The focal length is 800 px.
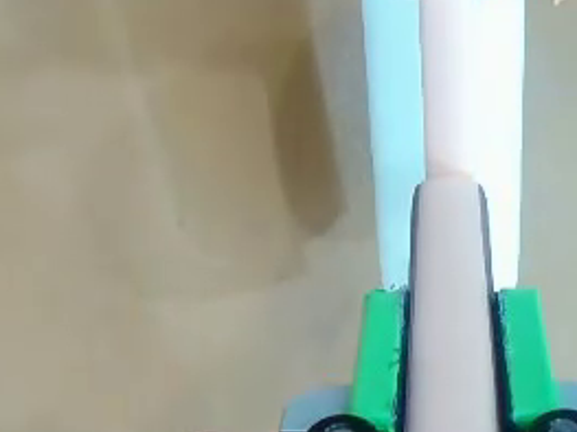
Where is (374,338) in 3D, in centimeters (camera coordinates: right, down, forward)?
(1.4, 2.1, 13.4)

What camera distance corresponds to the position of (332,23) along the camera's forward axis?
0.805 ft

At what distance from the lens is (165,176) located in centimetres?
23.0

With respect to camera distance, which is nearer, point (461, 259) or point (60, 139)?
point (461, 259)

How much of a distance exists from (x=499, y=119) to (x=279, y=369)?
13.2 cm

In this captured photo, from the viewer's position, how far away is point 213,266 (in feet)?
0.816

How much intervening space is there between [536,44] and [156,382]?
19.5 centimetres

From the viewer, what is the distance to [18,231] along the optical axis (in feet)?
0.686

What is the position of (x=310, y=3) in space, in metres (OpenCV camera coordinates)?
(0.006, -0.065, 0.238)

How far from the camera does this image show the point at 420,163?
0.194 meters

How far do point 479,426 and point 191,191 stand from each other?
13.8 cm

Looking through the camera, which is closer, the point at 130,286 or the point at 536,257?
the point at 130,286

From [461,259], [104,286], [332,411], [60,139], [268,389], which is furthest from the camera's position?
[268,389]

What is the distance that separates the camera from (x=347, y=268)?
28.1 centimetres

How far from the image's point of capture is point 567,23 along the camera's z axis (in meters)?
0.310

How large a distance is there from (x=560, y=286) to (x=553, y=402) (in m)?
0.268

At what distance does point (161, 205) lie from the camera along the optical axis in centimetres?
23.2

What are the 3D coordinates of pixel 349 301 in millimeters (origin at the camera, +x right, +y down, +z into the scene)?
(22, 31, 287)

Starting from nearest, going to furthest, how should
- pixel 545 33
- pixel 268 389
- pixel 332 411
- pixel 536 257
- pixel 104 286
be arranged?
pixel 332 411, pixel 104 286, pixel 268 389, pixel 545 33, pixel 536 257

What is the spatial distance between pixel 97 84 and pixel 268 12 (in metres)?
0.057

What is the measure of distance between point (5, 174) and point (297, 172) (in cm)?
9.4

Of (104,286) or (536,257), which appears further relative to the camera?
(536,257)

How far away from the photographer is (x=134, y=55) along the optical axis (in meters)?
0.212
